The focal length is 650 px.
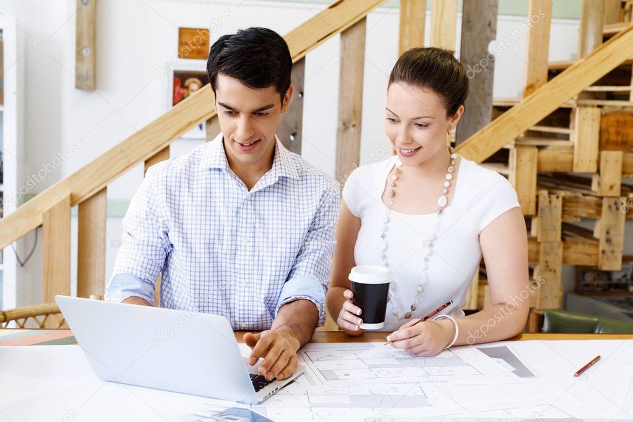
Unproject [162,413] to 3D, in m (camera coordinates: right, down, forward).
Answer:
(-0.26, 0.34, 1.09)

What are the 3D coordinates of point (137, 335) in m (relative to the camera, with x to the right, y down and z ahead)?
(-0.31, 0.22, 1.13)

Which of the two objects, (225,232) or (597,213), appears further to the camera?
(597,213)

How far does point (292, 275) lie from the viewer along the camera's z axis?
1651mm

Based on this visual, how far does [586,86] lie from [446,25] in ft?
2.44

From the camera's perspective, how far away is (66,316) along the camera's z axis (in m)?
1.16

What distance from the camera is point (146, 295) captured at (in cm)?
155

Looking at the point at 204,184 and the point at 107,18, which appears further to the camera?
the point at 107,18

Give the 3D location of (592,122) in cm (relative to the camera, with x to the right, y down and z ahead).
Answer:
(123, -40, 290)

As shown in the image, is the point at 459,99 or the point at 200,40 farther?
the point at 200,40

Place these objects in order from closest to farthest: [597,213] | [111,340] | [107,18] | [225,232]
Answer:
[111,340], [225,232], [597,213], [107,18]

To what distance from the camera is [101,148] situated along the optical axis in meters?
3.91

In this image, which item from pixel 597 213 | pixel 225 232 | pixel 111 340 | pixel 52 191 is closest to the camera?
pixel 111 340

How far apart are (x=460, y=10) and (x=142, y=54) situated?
1965mm

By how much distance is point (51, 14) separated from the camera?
12.5 ft

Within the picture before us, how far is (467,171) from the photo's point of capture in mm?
1803

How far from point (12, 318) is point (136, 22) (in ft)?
8.59

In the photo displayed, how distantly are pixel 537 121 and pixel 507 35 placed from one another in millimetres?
1722

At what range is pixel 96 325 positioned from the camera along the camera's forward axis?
115cm

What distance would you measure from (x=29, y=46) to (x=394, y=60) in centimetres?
219

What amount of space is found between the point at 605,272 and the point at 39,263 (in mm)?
3618

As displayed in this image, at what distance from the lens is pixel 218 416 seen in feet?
3.54

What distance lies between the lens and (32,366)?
4.17 ft
